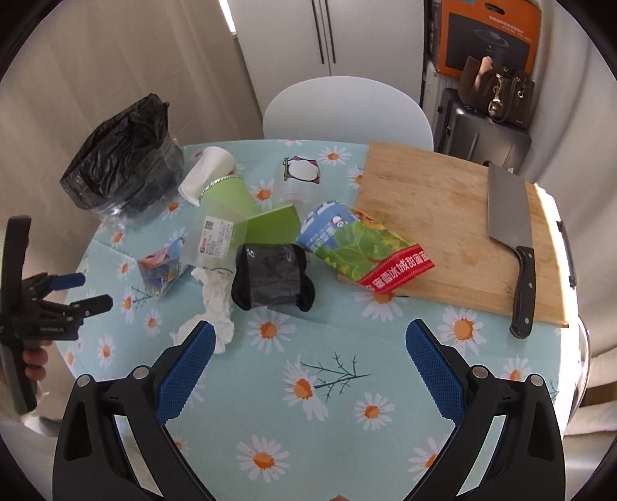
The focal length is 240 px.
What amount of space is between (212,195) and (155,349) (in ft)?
0.744

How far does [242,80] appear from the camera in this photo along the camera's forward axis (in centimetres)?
108.4

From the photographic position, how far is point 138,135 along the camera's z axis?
250mm

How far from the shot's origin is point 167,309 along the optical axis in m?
0.284

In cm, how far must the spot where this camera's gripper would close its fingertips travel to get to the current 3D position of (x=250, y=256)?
11.5

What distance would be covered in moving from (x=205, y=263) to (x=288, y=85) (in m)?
1.364

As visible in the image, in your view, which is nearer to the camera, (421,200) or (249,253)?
(249,253)

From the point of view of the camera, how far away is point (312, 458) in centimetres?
17.7

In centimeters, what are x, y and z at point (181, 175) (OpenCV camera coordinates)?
(-24.5, -15.8, 39.7)

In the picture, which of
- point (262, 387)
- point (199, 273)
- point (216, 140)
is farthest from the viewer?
point (216, 140)

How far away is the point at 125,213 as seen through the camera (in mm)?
314

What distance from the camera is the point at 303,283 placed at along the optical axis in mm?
225

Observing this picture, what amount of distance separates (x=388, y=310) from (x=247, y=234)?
0.176 meters

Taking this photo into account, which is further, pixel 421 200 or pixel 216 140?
pixel 216 140

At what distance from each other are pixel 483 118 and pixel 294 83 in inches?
40.61

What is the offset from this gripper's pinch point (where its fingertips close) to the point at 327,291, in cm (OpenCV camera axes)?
(2.1, 0.3, 13.5)

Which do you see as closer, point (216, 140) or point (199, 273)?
point (199, 273)

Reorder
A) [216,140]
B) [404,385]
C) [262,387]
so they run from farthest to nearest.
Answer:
[216,140] > [262,387] > [404,385]

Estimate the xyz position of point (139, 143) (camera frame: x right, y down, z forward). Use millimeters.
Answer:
(-250, -168, 257)

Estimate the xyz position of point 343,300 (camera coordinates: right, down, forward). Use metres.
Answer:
(0.040, 0.049, 0.256)

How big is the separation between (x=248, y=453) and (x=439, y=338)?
0.242 m

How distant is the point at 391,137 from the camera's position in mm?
411

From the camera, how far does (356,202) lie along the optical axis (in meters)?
0.297

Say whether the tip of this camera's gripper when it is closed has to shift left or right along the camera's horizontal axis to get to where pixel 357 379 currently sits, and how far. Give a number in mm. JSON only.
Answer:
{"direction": "right", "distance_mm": 49}

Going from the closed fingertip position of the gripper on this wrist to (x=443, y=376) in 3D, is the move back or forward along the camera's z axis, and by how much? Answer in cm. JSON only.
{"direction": "back", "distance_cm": 5.8}

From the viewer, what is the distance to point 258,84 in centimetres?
116.2

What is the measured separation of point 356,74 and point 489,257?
122.3 cm
